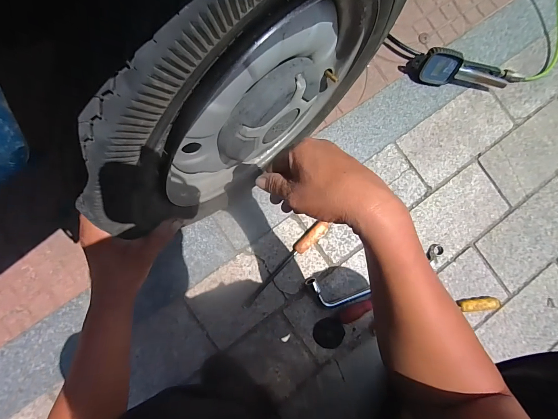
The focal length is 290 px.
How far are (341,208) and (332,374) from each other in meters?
0.523

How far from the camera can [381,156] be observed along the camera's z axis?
703 mm

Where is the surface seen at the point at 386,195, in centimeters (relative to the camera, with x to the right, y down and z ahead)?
(9.5, -1.2, 25.7)

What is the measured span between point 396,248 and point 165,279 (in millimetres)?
525

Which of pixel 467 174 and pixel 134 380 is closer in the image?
pixel 134 380

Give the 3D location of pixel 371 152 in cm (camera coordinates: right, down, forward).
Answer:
(22.5, -13.8, 70.1)

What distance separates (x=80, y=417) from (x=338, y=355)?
19.17 inches

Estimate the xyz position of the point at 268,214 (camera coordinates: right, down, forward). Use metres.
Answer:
(-0.024, 0.011, 0.660)

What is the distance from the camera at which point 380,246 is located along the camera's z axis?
0.837 feet

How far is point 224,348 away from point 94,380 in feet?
1.066

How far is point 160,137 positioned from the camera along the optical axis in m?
0.217

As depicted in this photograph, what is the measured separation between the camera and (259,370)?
0.622 metres

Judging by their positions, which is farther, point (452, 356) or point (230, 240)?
point (230, 240)

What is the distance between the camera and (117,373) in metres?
0.343

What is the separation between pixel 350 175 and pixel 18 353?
0.726m

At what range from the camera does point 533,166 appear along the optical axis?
0.731 m

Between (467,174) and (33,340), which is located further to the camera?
(467,174)

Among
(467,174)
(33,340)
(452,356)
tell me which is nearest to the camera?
(452,356)

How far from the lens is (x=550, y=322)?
2.282 ft

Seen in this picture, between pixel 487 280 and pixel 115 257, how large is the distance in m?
0.782

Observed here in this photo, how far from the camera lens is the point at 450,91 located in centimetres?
73.2

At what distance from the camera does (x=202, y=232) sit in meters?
0.641

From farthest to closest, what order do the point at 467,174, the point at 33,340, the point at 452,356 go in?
1. the point at 467,174
2. the point at 33,340
3. the point at 452,356
